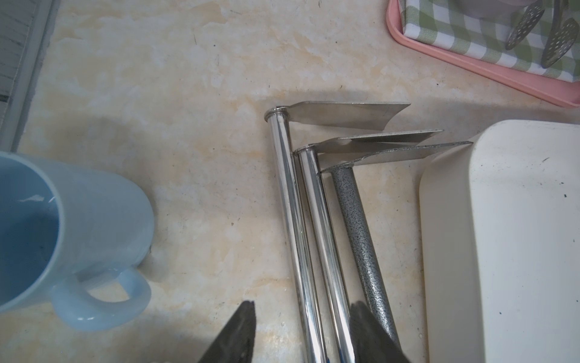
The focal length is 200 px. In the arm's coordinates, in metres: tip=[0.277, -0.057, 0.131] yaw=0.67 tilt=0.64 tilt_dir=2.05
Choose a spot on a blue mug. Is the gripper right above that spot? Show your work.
Blue mug: pixel (77, 223)
Spot straight below the gripper: (278, 258)
Offset right in the image ≈ -0.129 m
Offset up in the image ≈ 0.035 m
Image right, in the arm's axes = (cos(yaw), sin(yaw)) = (cos(0.67), sin(0.67)) = (0.784, 0.621)
Image up, in the arm's axes = (-sin(yaw), cos(yaw)) = (-0.621, 0.784)
Move = offset right × image right + offset up × image up = -0.129 × (0.784, 0.621) + 0.035 × (-0.621, 0.784) = (-0.123, -0.053) m
Target = tip + move = (0.277, -0.057) + (-0.123, -0.053) = (0.154, -0.110) m
Distance to move = √((-0.123)² + (-0.053)²) = 0.134 m
Lined up (within 0.02 m)? 0.134 ≥ 0.02, so no
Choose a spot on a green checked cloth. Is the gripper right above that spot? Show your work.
Green checked cloth: pixel (436, 23)
Spot straight below the gripper: (278, 258)
Offset right in the image ≈ 0.194 m
Offset up in the image ≈ 0.265 m
Image right, in the arm's axes = (cos(yaw), sin(yaw)) = (cos(0.67), sin(0.67)) = (0.784, 0.621)
Image up, in the arm's axes = (-sin(yaw), cos(yaw)) = (-0.621, 0.784)
Move = offset right × image right + offset up × image up = 0.194 × (0.784, 0.621) + 0.265 × (-0.621, 0.784) = (-0.012, 0.328) m
Target = tip + move = (0.277, -0.057) + (-0.012, 0.328) = (0.265, 0.271) m
Distance to move = √((-0.012)² + 0.328²) = 0.328 m
Lined up (within 0.02 m)? 0.328 ≥ 0.02, so no
